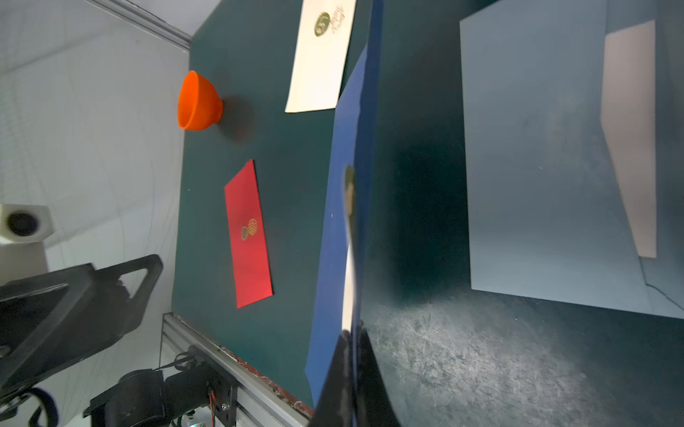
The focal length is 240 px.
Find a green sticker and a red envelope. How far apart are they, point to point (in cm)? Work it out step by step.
Green sticker: at (324, 20), depth ≈ 33.0 cm
Red envelope: at (250, 270), depth ≈ 39.9 cm
Offset in the image plane ≈ 36.3 cm
Depth offset = 39.9 − 33.0 = 6.9 cm
Total distance = √(offset in the image plane² + depth offset²) = √(36.3² + 6.9²) = 36.9 cm
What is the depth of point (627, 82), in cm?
14.6
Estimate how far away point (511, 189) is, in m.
0.181
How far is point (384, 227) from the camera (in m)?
0.248
